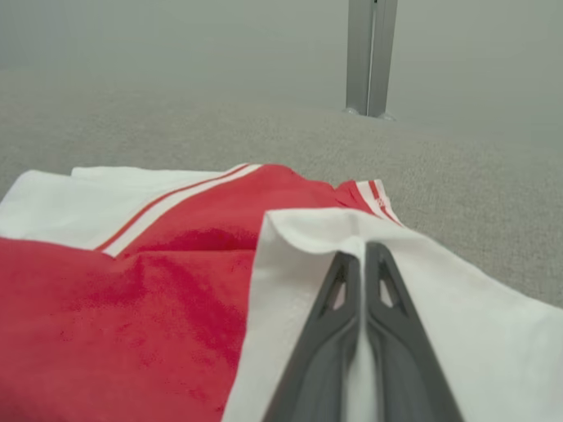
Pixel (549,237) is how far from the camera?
about 0.220 metres
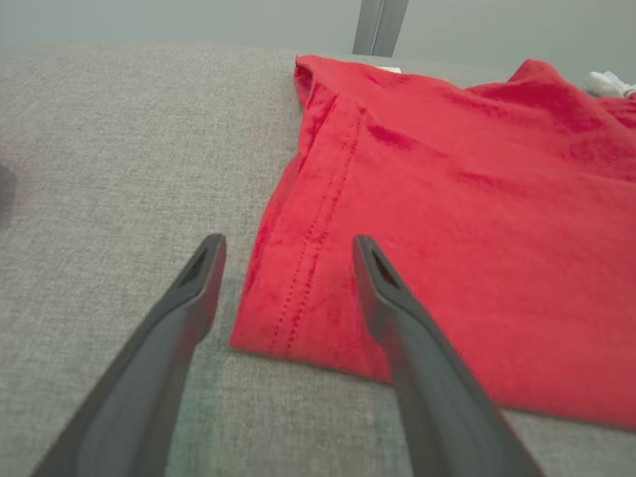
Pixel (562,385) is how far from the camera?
about 0.109 metres
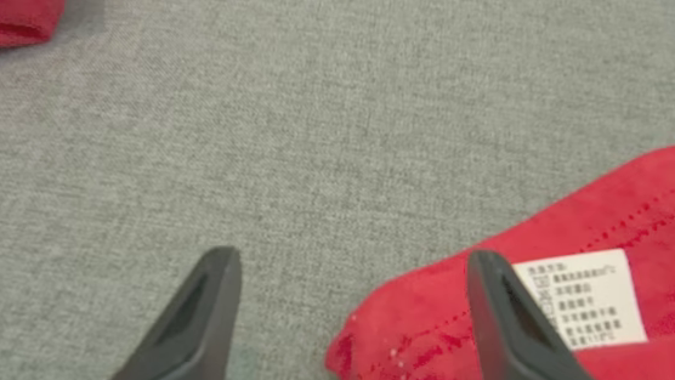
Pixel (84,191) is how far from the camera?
about 0.143 metres
